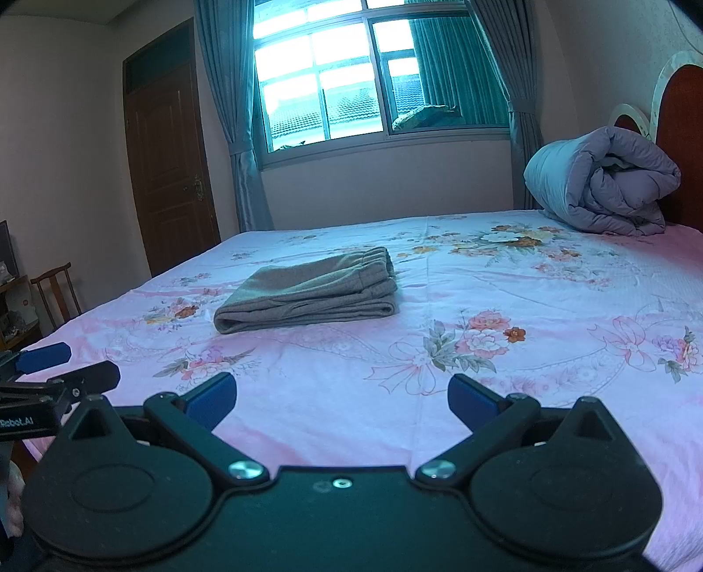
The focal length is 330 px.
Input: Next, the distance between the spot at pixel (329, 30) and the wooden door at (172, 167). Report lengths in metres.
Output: 1.50m
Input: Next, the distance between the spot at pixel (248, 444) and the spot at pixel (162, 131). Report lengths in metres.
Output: 2.57m
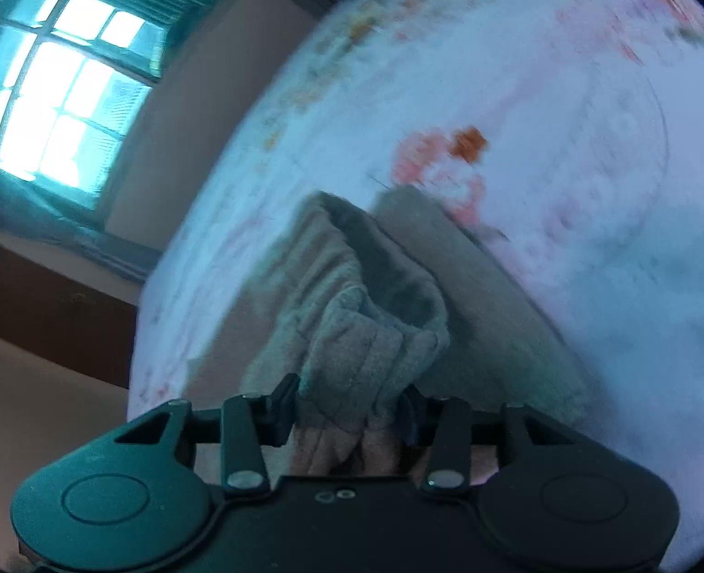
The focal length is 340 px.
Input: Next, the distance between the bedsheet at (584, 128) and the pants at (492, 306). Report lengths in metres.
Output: 0.14m
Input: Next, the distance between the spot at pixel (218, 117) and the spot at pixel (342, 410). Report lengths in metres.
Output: 1.70m
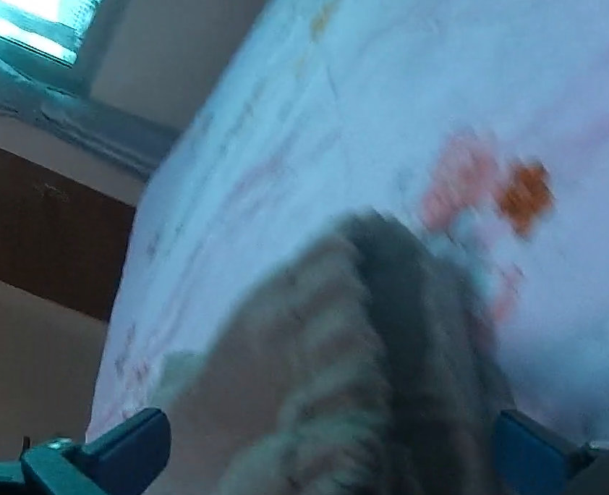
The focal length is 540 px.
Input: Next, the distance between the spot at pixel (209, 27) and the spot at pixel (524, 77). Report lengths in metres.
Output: 1.63m
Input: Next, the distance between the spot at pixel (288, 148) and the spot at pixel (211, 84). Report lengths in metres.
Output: 1.40m
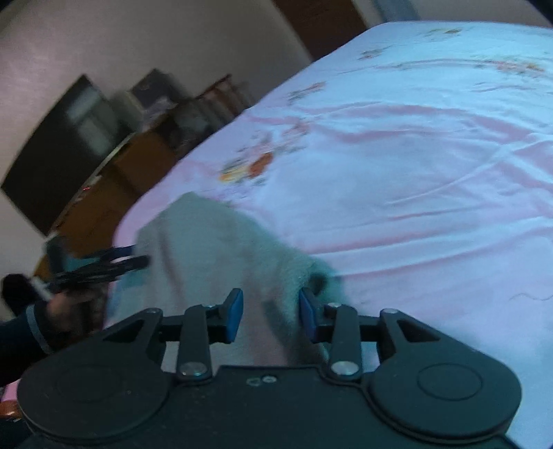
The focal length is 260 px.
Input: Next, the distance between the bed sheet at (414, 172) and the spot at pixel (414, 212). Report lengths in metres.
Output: 0.06m
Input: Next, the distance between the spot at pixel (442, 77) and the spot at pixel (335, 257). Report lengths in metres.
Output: 0.38m
